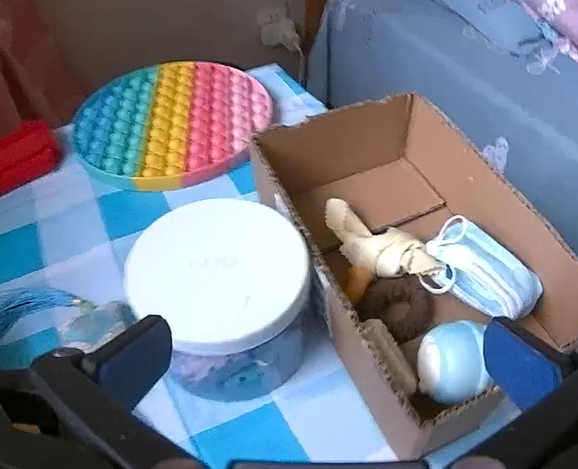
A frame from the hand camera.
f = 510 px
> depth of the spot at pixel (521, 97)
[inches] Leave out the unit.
28.4
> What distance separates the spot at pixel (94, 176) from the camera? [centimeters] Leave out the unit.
43.2
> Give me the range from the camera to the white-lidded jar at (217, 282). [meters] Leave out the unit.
0.262
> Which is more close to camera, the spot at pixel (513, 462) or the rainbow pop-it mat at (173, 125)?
spot at pixel (513, 462)
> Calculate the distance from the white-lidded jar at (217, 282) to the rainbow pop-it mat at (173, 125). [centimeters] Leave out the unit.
25.3
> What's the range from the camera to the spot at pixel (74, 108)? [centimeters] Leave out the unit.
100.4
